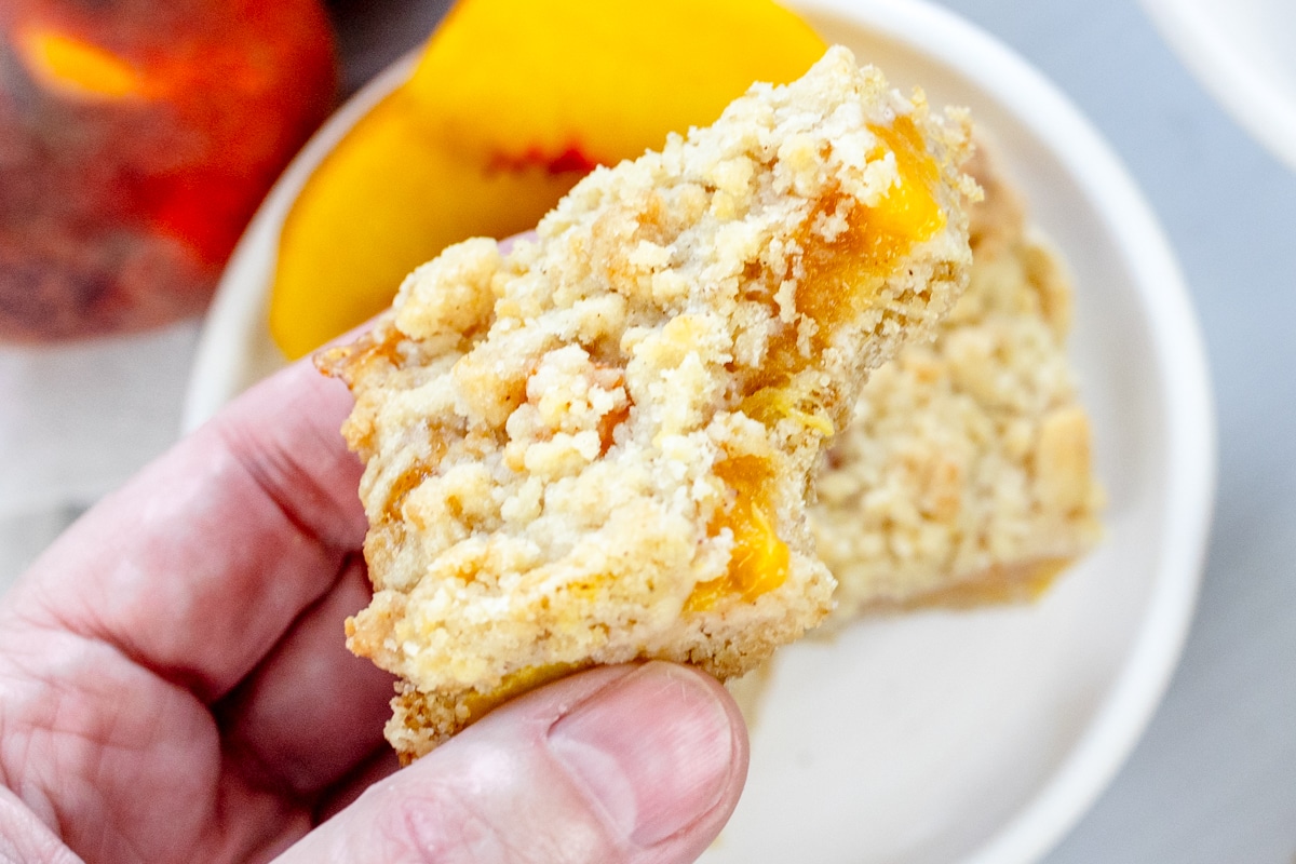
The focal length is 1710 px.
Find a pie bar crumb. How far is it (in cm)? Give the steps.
Pixel: (643, 401)
Opposite edges: (389, 738), (922, 99)
Size in the image = sqrt((922 - 389)^2 + (738 - 99)^2) = 832 px
Physical size ≈ 8.8 cm
Distance from the camera = focal length * physical size / size in the image = 1710 * 8.8 / 832 = 18.1 cm
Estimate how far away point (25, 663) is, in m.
0.242
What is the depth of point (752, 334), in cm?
18.2
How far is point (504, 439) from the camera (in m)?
0.186
